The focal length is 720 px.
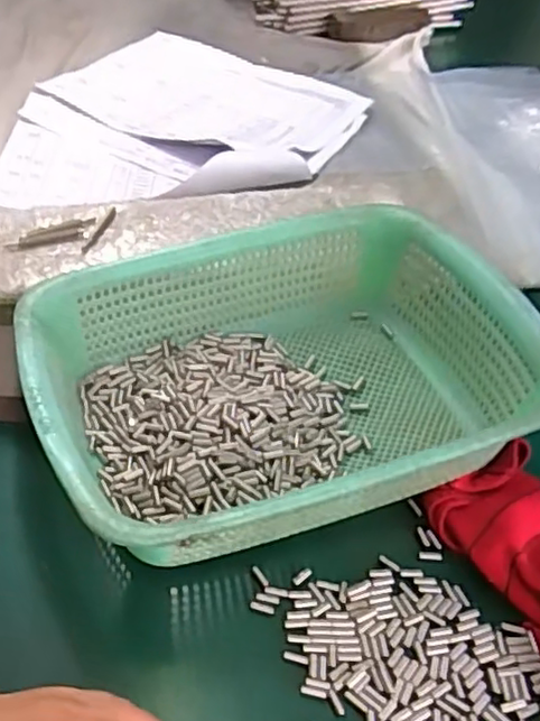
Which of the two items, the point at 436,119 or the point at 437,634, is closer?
the point at 437,634

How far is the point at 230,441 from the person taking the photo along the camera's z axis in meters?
0.438

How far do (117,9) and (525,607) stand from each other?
2.969 ft

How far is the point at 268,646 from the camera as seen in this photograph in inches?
14.58

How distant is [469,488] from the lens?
0.451 meters

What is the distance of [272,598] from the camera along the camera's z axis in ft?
1.282

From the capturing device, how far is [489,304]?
0.491 meters

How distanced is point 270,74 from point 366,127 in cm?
14.1

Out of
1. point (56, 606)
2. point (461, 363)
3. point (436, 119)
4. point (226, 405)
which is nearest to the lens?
point (56, 606)

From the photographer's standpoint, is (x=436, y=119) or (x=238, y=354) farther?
(x=436, y=119)

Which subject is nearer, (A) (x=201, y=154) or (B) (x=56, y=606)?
(B) (x=56, y=606)

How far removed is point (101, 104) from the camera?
798mm

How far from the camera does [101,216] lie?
1.908 feet

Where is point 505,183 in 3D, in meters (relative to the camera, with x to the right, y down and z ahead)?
(0.213, -0.155, 0.735)

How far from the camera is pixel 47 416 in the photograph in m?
0.377

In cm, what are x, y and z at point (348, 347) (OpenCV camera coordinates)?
(5.5, -0.6, 53.9)

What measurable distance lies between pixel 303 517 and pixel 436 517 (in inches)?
3.64

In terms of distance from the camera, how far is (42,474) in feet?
1.460

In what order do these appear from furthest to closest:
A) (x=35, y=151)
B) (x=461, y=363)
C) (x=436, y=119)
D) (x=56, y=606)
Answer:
1. (x=436, y=119)
2. (x=35, y=151)
3. (x=461, y=363)
4. (x=56, y=606)

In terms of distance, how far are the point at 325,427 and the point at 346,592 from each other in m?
0.121

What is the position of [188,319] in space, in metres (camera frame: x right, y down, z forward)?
(-0.060, -0.027, 0.521)

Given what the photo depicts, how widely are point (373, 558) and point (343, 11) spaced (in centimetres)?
76.7

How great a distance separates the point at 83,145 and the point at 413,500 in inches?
19.36
